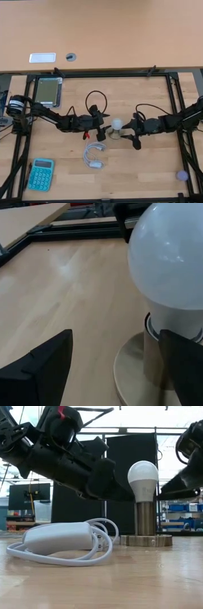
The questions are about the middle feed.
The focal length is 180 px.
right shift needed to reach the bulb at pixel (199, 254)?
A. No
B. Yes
B.

